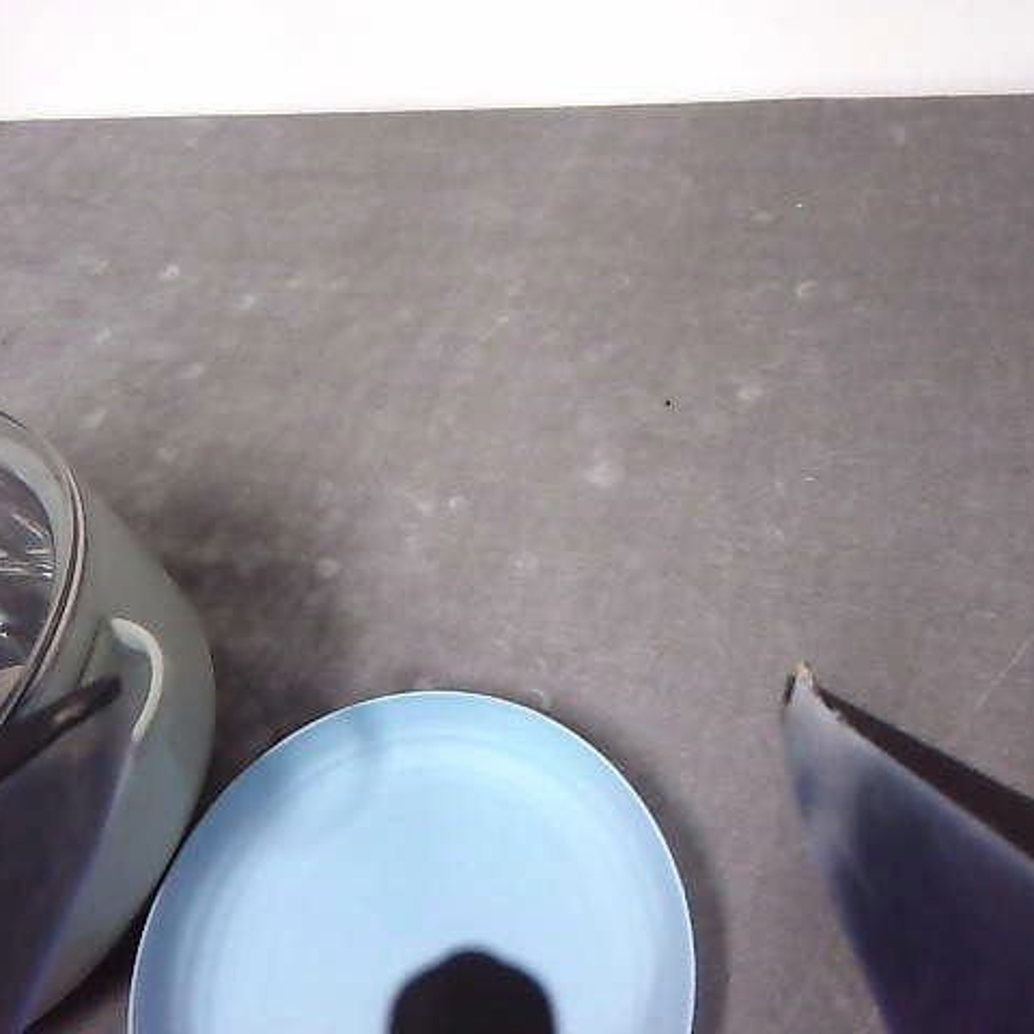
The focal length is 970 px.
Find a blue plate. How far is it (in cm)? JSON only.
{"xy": [423, 828], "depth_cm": 39.1}
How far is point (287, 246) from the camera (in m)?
0.673
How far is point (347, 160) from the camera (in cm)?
72.7
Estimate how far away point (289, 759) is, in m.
0.401
